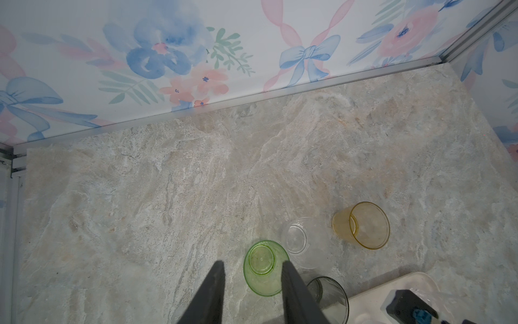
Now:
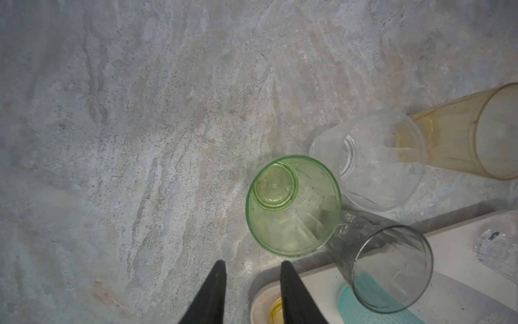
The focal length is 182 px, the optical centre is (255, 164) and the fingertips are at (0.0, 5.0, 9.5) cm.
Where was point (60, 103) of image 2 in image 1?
[149, 215]
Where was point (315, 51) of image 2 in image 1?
[279, 183]
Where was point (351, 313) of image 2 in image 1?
out of view
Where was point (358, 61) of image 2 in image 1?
[302, 186]
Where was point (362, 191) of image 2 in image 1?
[314, 260]
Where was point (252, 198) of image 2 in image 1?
[247, 268]
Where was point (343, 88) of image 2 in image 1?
[296, 200]
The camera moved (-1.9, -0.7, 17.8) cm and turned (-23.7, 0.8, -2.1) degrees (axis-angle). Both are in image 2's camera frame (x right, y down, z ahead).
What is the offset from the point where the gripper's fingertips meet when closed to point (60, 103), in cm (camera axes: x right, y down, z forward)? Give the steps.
Same point in image 1: (149, 215)
Lens distortion: small
Without the rotation = (149, 215) rotated by (23.7, -0.8, 2.1) degrees = (148, 134)
Parallax in x = 148 - 60 = 88 px
Pixels from centre = 148 - 255 = -107 px
Depth = (focal length * move right - pixels from centre * move ahead) / parallax = (182 * (-1.9) - (-107) * 17.8) / 88 = (-345.8 - (-1904.6)) / 88 = 1558.8 / 88 = 17.7 cm
Right of the camera ~ -19.1 cm
Down from the camera ~ -5.6 cm
From the fingertips = (right, down, depth) - fingertips = (-19.1, -5.6, 17.7) - (0.0, 5.0, 9.5) = (-19.1, -10.6, 8.2) cm
Between the fingers? no
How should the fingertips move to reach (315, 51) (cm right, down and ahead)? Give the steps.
Same point in image 1: (279, 183)
Lens distortion: small, but non-square pixels can throw off triangulation
Depth by eye ~ 20.0 cm
Right of the camera ~ 6.6 cm
Down from the camera ~ -11.7 cm
From the fingertips = (right, down, depth) - fingertips = (6.6, -11.7, 20.0) - (0.0, 5.0, 9.5) = (6.6, -16.7, 10.5) cm
Between the fingers? no
